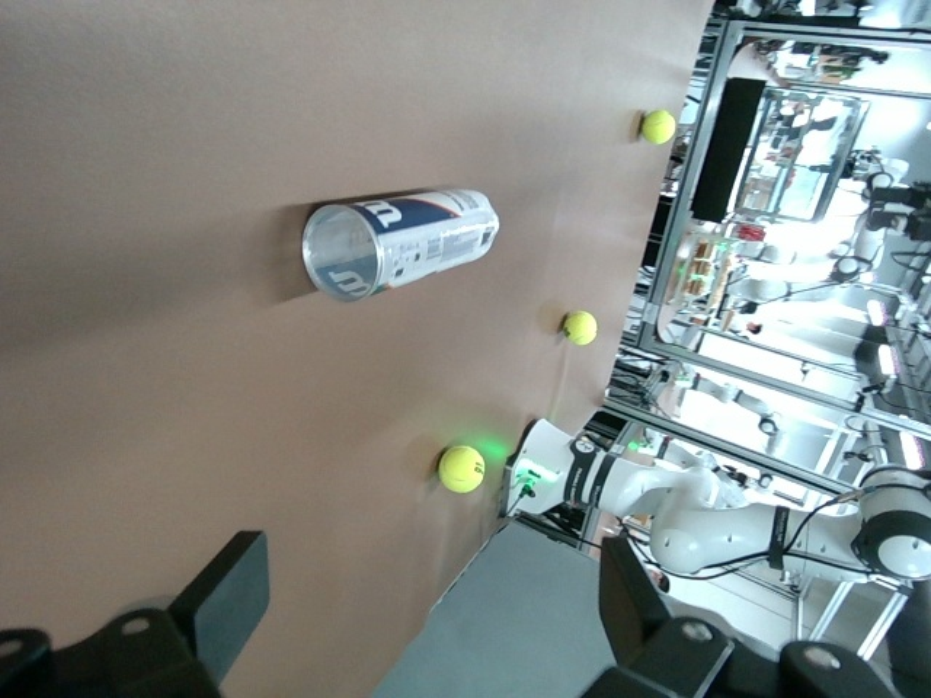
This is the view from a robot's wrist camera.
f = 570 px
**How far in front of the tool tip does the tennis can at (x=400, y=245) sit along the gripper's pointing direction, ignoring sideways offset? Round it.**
0.30 m.

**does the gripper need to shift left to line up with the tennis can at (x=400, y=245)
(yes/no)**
Yes.

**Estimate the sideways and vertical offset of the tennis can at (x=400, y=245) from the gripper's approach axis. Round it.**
Left 0.05 m, then up 0.12 m.

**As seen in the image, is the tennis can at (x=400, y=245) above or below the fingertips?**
Above.

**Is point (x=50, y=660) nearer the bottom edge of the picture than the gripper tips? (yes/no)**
Yes.

